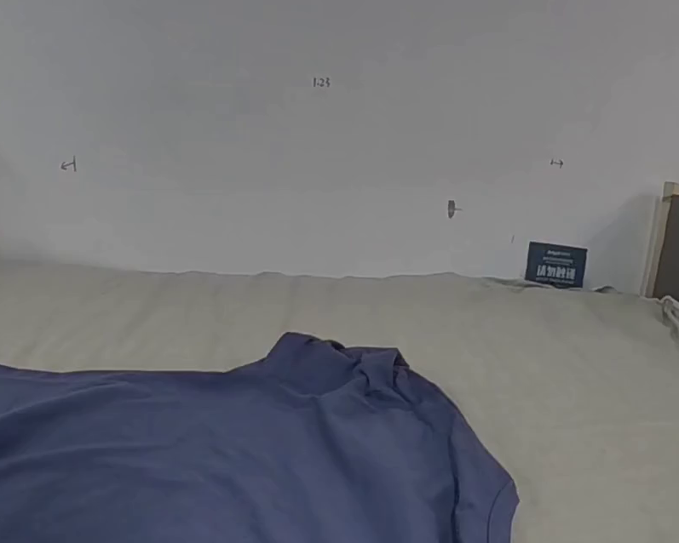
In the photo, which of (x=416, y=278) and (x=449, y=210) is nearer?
(x=416, y=278)

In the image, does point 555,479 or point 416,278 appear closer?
point 555,479

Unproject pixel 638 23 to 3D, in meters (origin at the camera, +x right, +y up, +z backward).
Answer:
(0.811, 0.732, -1.093)

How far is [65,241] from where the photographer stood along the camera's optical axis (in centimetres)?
116.2

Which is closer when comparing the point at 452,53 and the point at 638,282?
the point at 452,53

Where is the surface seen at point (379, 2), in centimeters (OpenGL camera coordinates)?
(9.3, 66.3, -108.2)

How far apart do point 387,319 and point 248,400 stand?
362mm

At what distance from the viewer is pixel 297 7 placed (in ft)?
3.537

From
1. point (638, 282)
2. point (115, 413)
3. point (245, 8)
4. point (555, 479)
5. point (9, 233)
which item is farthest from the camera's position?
point (638, 282)

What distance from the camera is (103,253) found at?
1.172m

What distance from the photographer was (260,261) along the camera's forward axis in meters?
1.191

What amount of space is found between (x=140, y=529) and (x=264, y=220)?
0.945 meters

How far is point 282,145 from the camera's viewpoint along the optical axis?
1.143 meters

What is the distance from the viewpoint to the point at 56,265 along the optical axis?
110.1 centimetres

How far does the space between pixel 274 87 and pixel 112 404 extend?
89.2 cm

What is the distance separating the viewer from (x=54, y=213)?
1.148 m

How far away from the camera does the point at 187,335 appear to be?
643 mm

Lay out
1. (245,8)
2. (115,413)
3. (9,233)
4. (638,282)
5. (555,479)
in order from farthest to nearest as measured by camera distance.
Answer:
(638,282), (9,233), (245,8), (115,413), (555,479)

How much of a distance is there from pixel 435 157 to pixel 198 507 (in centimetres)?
102.0

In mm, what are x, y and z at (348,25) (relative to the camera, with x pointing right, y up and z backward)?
(19, 599, -1092)

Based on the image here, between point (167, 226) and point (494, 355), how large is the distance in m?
0.863

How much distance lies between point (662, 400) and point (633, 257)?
849 millimetres

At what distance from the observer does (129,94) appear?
1.102 meters
